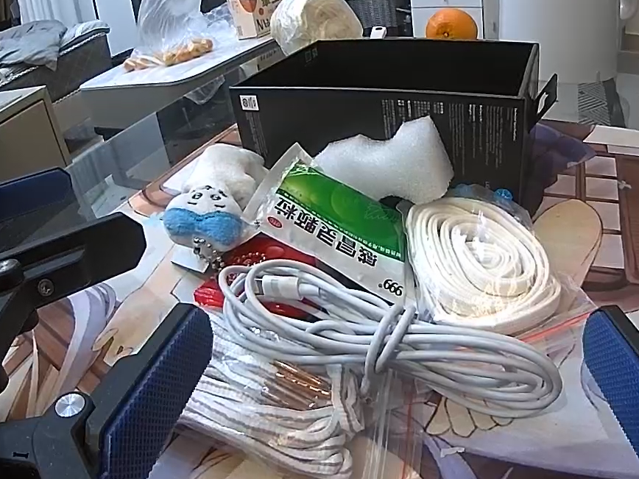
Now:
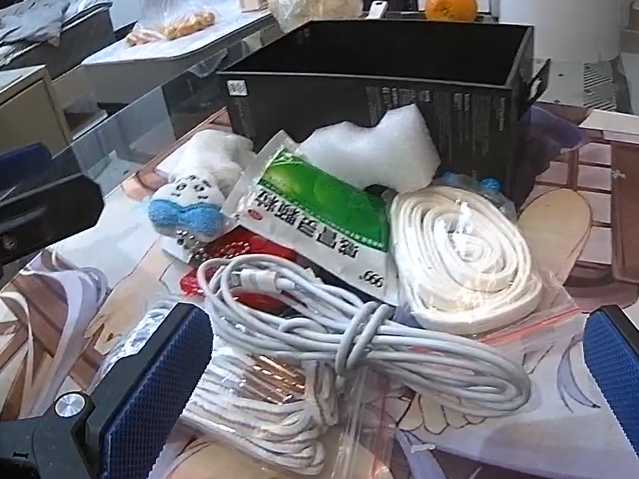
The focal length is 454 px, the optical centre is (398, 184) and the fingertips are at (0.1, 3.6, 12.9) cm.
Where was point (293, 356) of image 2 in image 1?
[318, 362]
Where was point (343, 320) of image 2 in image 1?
[369, 323]
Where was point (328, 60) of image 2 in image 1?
[338, 77]
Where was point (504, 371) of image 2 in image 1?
[538, 366]
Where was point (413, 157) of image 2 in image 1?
[429, 168]
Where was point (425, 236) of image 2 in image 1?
[443, 245]
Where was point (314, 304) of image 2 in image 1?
[337, 310]
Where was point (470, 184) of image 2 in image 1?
[484, 194]
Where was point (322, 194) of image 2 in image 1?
[339, 205]
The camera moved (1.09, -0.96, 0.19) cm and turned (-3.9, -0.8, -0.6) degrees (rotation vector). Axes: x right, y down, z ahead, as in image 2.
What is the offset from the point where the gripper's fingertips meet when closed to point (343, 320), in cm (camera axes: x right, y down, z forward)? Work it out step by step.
In image 1: (369, 323)
Lens distortion: small
Corrected for the turn = (369, 323) rotated by (3.9, 0.8, 0.6) degrees = (375, 289)
Shift in x = 375 - 343 = 32 px
Pixels from centre = 375 - 398 = -23 px
Depth = (focal length * move right - pixels from centre * move ahead) / shift = (454 * 1.09 - (-23) * 0.19) / 32 = (494.86 - (-4.37)) / 32 = 499.23 / 32 = 15.6 cm
Right of the camera ≈ -2.0 cm
Down from the camera ≈ 4.9 cm
Offset = (right, down, depth) - fingertips = (-2.0, 4.9, 15.6) - (0.1, 3.6, 12.9) = (-2.1, 1.3, 2.7) cm
Between the fingers? no
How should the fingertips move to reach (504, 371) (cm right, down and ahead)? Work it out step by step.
In image 1: (538, 366)
Lens distortion: large, but it mostly cancels out here
Corrected for the turn = (538, 366) rotated by (3.9, 0.8, 0.6) degrees = (540, 333)
Shift in y = 333 - 371 = -38 px
Pixels from centre = 333 - 184 = 149 px
Depth = (focal length * move down - pixels from centre * move ahead) / shift = (454 * (-0.96) - 149 * 0.19) / (-38) = (-435.84 - 28.31) / (-38) = -464.15 / (-38) = 12.2 cm
Right of the camera ≈ 3.1 cm
Down from the camera ≈ 5.5 cm
Offset = (right, down, depth) - fingertips = (3.1, 5.5, 12.2) - (0.1, 3.6, 12.9) = (3.0, 1.9, -0.7) cm
Between the fingers? maybe
